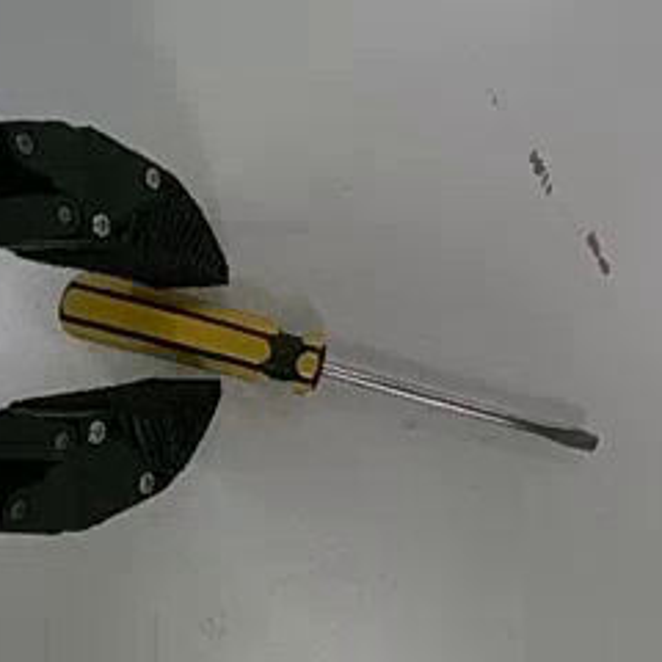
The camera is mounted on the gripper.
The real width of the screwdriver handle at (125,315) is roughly 17 millimeters.
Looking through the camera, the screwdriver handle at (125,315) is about 169 millimeters away.
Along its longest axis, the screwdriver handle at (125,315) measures 75 millimeters.
